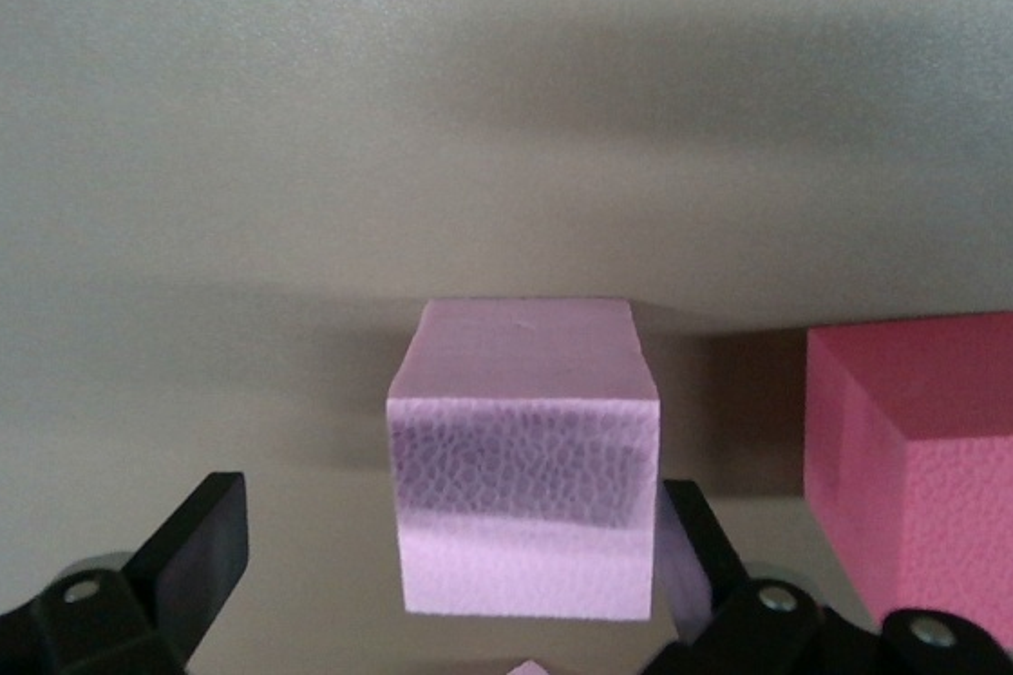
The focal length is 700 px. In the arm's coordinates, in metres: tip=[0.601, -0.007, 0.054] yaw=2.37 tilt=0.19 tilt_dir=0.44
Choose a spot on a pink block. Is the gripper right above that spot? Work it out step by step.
Pink block: pixel (527, 460)
Where the gripper would land: (453, 513)
Gap right in the picture ≈ 0.017 m
Gap up in the picture ≈ 0.020 m
Picture right, in the arm's axes = (cos(yaw), sin(yaw)) = (cos(2.37), sin(2.37)) = (-0.717, 0.697)
Picture up, in the arm's axes = (-sin(yaw), cos(yaw)) = (-0.697, -0.717)
Move = gap right × picture right + gap up × picture up = 0.017 × (-0.717, 0.697) + 0.020 × (-0.697, -0.717) = (-0.026, -0.002) m
Goal = tip + move = (0.601, -0.007) + (-0.026, -0.002) = (0.575, -0.009) m
Distance to move = √((-0.026)² + (-0.002)²) = 0.026 m
Lined up (within 0.02 m)? 0.026 ≥ 0.02, so no
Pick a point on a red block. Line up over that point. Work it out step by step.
Red block: pixel (945, 467)
Where the gripper would land: (453, 513)
Gap right in the picture ≈ 0.110 m
Gap up in the picture ≈ 0.015 m
Picture right, in the arm's axes = (cos(yaw), sin(yaw)) = (cos(2.37), sin(2.37)) = (-0.717, 0.697)
Picture up, in the arm's axes = (-sin(yaw), cos(yaw)) = (-0.697, -0.717)
Move = gap right × picture right + gap up × picture up = 0.110 × (-0.717, 0.697) + 0.015 × (-0.697, -0.717) = (-0.089, 0.066) m
Goal = tip + move = (0.601, -0.007) + (-0.089, 0.066) = (0.512, 0.059) m
Distance to move = √((-0.089)² + 0.066²) = 0.111 m
Lined up to begin with (within 0.02 m)? 0.111 ≥ 0.02, so no
